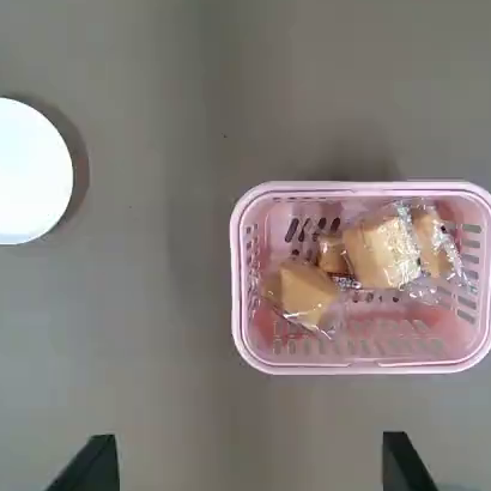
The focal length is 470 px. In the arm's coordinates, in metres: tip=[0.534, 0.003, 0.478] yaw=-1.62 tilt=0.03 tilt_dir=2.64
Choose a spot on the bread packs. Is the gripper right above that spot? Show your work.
Bread packs: pixel (368, 261)
Spot straight below the gripper: (277, 273)
Offset right in the picture ≈ 0.102 m
Offset up in the picture ≈ 0.013 m
Picture right, in the arm's axes = (cos(yaw), sin(yaw)) = (cos(-1.62), sin(-1.62)) = (-0.049, -0.999)
Picture up, in the arm's axes = (-sin(yaw), cos(yaw)) = (0.999, -0.049)
Move = offset right · picture right + offset up · picture up = 0.102 · (-0.049, -0.999) + 0.013 · (0.999, -0.049) = (0.008, -0.103) m
Goal = tip + move = (0.534, 0.003) + (0.008, -0.103) = (0.542, -0.100) m
Length of the move = √(0.008² + (-0.103)²) = 0.103 m
Lined up (within 0.02 m)? 0.103 ≥ 0.02, so no
